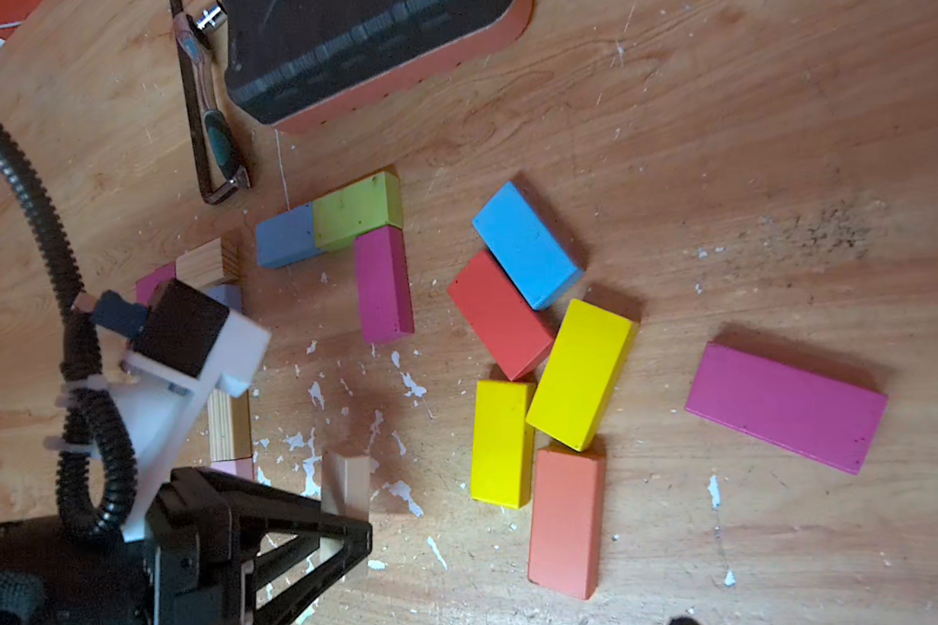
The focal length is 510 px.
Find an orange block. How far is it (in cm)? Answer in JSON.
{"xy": [568, 517], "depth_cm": 23.9}
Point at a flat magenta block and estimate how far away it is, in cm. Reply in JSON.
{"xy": [784, 406], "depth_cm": 19.5}
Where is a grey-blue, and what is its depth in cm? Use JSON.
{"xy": [285, 234], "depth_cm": 34.7}
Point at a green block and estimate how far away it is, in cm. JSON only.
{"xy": [356, 210], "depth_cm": 31.3}
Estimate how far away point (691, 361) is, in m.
0.23
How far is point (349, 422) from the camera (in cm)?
33.0
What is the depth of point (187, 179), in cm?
43.7
